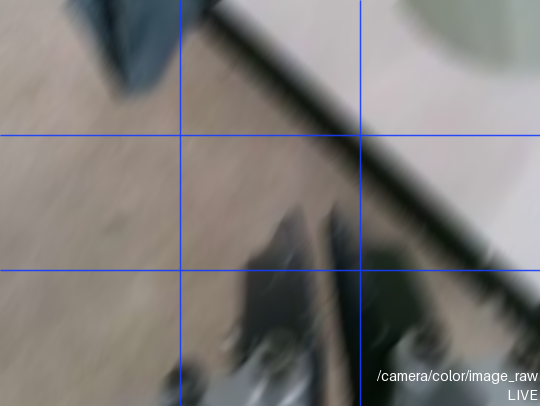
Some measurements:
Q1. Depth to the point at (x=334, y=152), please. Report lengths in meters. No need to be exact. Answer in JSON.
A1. {"result_m": 0.72}

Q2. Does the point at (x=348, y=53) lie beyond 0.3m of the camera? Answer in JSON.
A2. {"result": true}

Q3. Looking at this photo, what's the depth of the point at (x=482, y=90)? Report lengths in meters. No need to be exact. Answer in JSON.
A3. {"result_m": 0.55}

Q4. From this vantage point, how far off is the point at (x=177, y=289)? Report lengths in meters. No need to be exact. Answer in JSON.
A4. {"result_m": 0.55}

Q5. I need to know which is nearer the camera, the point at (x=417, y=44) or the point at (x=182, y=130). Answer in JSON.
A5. {"result": "point at (x=417, y=44)"}

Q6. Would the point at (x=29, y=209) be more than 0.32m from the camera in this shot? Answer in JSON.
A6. {"result": true}

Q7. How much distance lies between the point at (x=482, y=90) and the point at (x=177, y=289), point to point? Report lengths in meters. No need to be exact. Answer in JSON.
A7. {"result_m": 0.42}

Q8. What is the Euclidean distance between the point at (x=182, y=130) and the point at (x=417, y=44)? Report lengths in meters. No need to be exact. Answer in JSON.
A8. {"result_m": 0.34}

